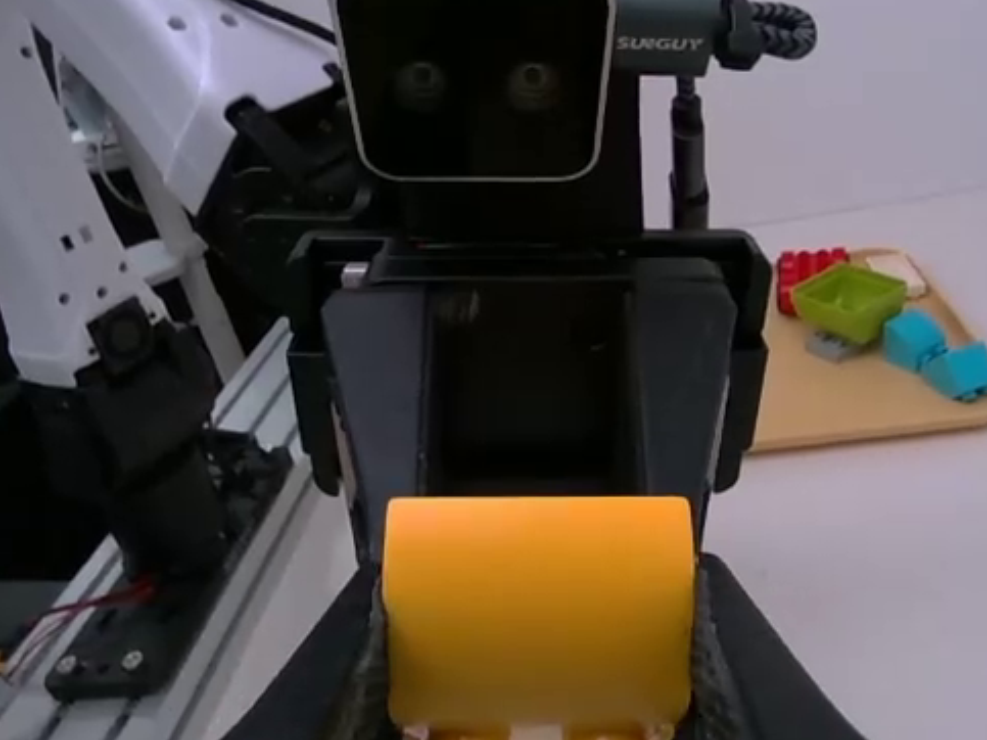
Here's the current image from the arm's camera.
For a two-finger grasp, how wide is the yellow block near (538, 612) in millimeters? A rough figure will do.
30 millimetres
The yellow block near (538, 612) is how far from the camera in millimeters? A rough figure will do.
79 millimetres
